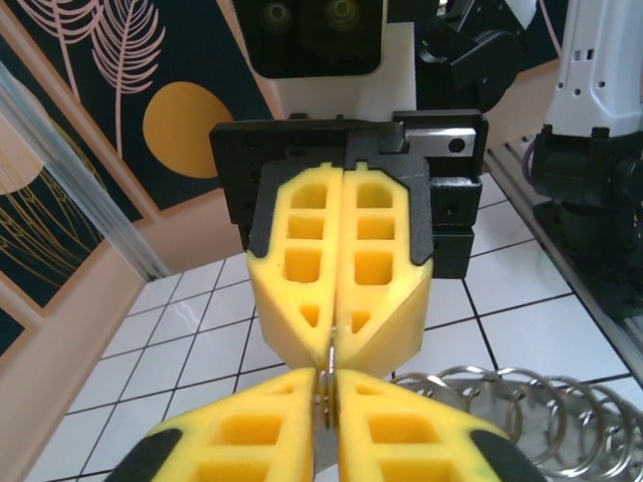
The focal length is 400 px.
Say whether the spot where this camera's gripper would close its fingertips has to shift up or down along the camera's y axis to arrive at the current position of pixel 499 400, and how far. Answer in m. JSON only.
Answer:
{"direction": "down", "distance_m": 0.098}

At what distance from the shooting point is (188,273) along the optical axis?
785 millimetres

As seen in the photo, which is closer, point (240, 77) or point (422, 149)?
point (422, 149)

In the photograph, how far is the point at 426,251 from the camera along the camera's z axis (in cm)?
10.5

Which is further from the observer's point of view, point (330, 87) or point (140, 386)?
point (140, 386)

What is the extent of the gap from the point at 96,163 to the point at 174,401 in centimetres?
50.3

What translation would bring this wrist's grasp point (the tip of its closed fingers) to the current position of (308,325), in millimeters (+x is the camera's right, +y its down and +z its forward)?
(-4, -14, 3)

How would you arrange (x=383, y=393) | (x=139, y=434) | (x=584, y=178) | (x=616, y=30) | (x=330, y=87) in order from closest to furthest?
(x=383, y=393)
(x=330, y=87)
(x=616, y=30)
(x=584, y=178)
(x=139, y=434)

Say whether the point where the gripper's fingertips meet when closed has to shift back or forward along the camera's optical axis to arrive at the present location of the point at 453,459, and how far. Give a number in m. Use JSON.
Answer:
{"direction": "back", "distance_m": 0.036}

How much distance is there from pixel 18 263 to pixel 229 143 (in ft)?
2.187

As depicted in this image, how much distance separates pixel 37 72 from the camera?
676 millimetres

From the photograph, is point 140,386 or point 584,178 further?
point 140,386

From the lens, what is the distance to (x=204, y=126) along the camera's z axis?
718 mm

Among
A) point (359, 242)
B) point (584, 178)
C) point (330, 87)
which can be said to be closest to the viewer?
point (359, 242)

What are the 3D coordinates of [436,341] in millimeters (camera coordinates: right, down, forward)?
(126, 107, 428)

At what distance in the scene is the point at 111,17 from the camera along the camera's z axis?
24.51 inches

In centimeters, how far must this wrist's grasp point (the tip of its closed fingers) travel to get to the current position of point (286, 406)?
2.3

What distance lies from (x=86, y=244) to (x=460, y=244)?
2.610 ft

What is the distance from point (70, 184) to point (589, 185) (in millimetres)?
833

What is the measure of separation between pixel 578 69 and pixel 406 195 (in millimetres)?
324

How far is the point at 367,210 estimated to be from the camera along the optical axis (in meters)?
0.115

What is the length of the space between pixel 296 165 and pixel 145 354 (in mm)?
600

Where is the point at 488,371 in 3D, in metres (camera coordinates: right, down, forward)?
(0.154, 0.117, 0.360)

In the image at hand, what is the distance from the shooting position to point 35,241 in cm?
67.1

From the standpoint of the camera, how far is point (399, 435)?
7.4 cm

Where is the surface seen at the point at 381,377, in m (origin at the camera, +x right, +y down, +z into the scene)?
(0.017, 0.036, 0.107)

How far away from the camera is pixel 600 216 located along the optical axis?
38.3cm
